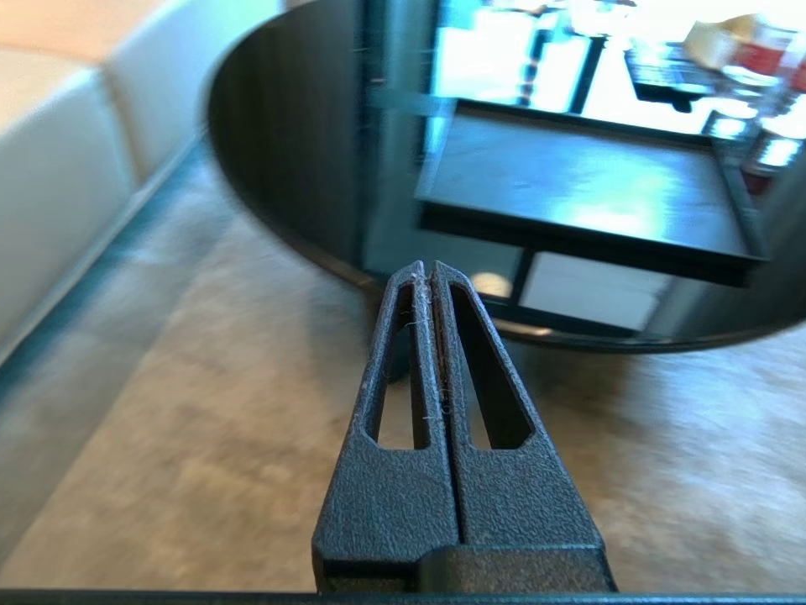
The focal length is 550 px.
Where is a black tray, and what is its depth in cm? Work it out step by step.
Pixel: (620, 194)
Opposite edges: (427, 159), (758, 217)
Span in the image = √((758 − 427)² + (217 − 159)²) = 336 px
Real span ≈ 37.8 cm
Distance = focal length × real span / span in the image = 550 × 37.8 / 336 = 61.9 cm
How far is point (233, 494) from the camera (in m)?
0.834
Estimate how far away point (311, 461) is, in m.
0.873
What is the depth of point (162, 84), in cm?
108.9
